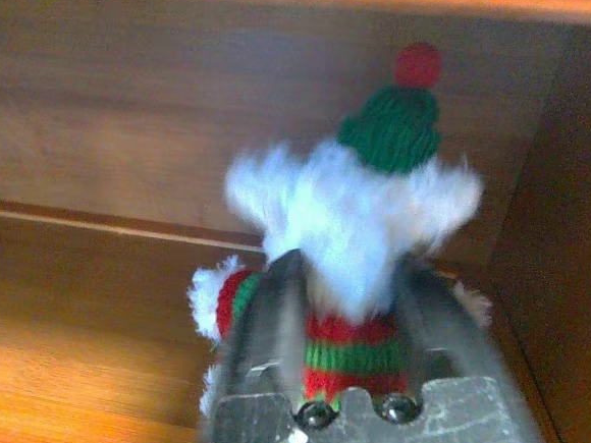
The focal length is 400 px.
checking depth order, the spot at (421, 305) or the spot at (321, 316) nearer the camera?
The spot at (421, 305).
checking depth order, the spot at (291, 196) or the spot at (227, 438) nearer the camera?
The spot at (227, 438).
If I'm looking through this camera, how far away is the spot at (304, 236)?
11.0 cm.
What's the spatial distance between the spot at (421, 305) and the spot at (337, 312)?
2.6 cm.
